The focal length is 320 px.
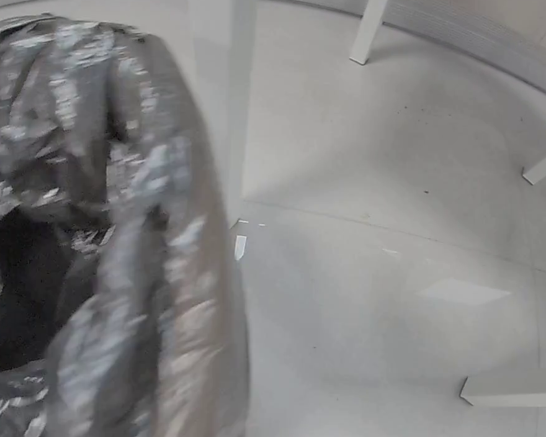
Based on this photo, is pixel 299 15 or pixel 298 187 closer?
pixel 298 187

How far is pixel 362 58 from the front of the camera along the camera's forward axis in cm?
49.6

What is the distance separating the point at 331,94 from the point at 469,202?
9.45 inches

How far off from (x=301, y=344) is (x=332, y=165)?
0.22 meters

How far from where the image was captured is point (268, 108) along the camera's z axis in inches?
17.09

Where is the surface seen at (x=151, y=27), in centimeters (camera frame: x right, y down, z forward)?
(-19.7, -34.1, 50.9)

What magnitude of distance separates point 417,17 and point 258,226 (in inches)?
20.88

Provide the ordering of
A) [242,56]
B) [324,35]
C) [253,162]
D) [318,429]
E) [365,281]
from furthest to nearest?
[324,35] > [253,162] > [365,281] > [318,429] > [242,56]

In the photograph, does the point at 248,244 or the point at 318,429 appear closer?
the point at 318,429

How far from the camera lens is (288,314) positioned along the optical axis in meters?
0.31

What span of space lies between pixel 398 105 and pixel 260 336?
38.9 cm

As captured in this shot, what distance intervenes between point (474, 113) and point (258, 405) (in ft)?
1.82

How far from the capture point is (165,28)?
0.51 meters

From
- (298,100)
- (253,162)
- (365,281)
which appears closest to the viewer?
(365,281)

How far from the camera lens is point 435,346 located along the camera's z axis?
31.9 centimetres

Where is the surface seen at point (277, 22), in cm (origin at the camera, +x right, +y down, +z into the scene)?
(1.5, -34.4, 53.9)

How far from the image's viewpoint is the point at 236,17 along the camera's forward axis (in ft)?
0.48

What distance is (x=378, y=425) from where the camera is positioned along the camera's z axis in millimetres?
274

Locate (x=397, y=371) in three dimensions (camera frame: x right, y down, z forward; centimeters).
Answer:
(13.4, 15.2, 30.2)

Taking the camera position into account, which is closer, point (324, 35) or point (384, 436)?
point (384, 436)

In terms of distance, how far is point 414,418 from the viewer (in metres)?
0.28

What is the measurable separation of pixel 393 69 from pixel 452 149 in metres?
0.17

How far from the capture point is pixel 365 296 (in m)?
0.33
